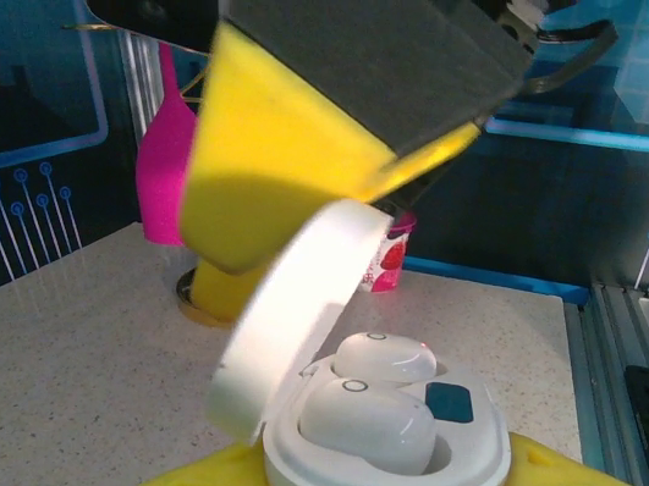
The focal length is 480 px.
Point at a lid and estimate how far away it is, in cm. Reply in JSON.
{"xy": [286, 322], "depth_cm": 6.3}
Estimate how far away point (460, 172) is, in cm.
68.9
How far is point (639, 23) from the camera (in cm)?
55.5
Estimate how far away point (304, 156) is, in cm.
7.8
